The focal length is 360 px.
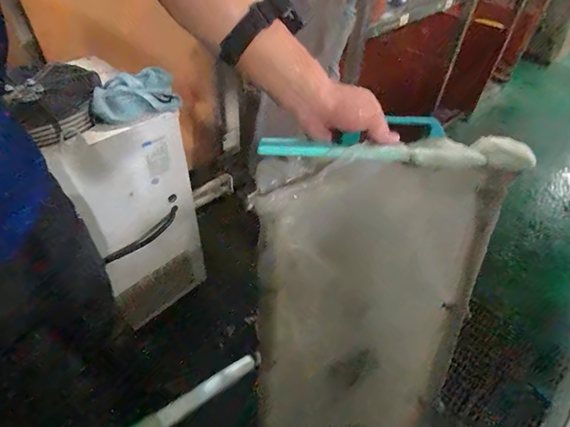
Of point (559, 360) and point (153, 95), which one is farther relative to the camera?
point (153, 95)

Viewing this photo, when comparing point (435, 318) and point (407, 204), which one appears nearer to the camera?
point (407, 204)

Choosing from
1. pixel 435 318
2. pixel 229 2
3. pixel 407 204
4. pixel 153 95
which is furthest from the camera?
pixel 153 95

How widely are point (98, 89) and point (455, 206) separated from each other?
70.6 centimetres

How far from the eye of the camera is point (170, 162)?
87.0cm

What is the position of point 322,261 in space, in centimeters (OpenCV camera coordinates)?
(7.9, 10.3, 76.8)

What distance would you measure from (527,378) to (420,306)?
20.4 centimetres

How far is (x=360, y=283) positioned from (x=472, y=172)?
1.146ft

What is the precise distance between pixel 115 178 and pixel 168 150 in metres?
0.14

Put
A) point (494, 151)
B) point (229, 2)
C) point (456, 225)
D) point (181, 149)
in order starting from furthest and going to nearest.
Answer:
point (181, 149), point (456, 225), point (494, 151), point (229, 2)

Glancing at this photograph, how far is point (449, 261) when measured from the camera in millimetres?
614

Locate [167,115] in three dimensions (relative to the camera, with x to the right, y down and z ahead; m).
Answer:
(-0.257, -0.213, 0.783)

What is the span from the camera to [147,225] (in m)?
0.91

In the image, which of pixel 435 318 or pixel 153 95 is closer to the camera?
pixel 435 318

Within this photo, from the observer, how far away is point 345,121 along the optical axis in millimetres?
434

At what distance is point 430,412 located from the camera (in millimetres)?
646

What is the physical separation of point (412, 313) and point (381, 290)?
71 mm

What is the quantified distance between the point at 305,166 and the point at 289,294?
425 mm

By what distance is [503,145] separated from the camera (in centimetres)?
44.8

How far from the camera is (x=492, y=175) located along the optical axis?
18.45 inches

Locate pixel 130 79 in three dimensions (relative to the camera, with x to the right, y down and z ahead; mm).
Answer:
(-320, -278, 745)

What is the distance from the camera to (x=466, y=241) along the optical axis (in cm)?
57.6

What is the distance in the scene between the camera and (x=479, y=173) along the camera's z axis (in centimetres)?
47.3
